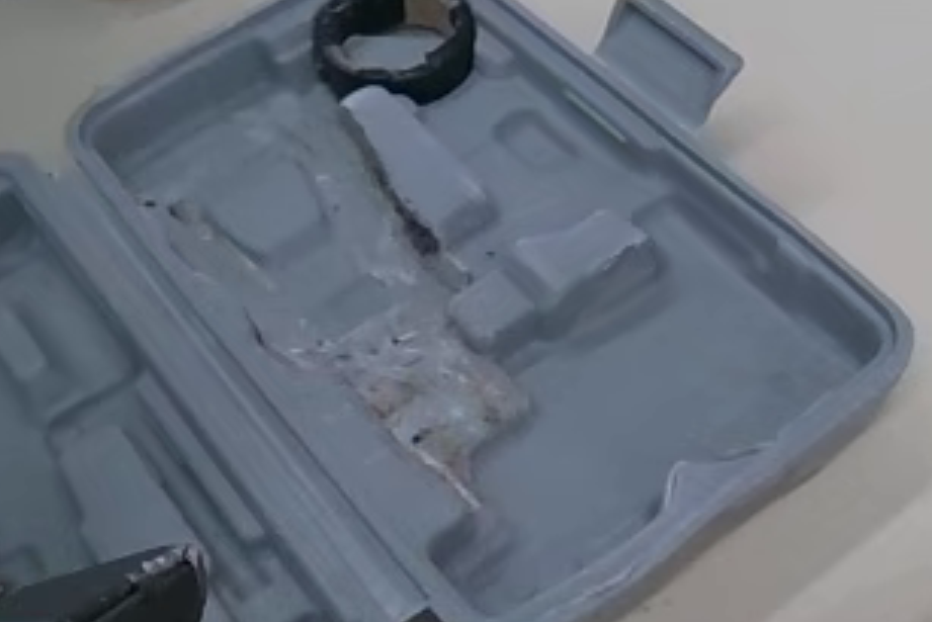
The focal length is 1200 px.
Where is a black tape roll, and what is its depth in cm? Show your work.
Position in the image: (380, 7)
Opposite edges: (314, 42), (475, 42)
Size in pixels = 475 − 314 = 161 px
Real size ≈ 4.4 cm
Depth = focal length × real size ÷ size in pixels = 1200 × 4.4 ÷ 161 = 32.8 cm
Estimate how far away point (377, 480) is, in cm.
25.1
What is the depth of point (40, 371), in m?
0.282
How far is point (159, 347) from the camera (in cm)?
27.3
